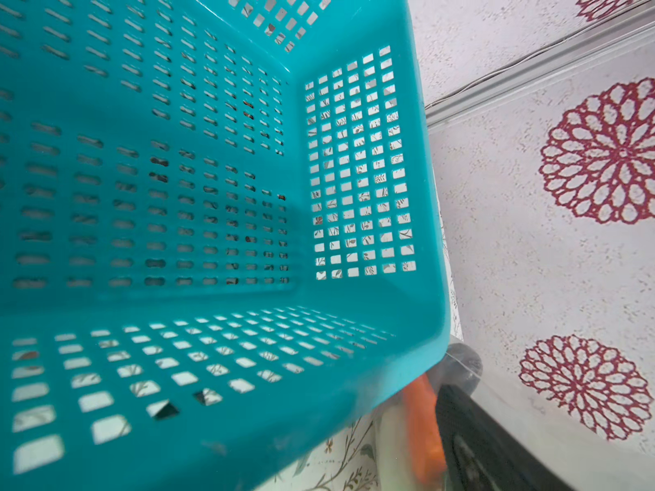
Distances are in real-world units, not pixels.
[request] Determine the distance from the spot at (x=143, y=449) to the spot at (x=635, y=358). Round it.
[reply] 27 inches
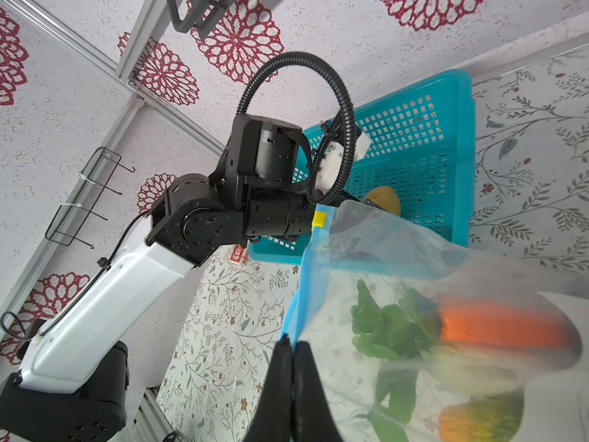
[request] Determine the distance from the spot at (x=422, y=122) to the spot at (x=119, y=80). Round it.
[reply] 31 inches
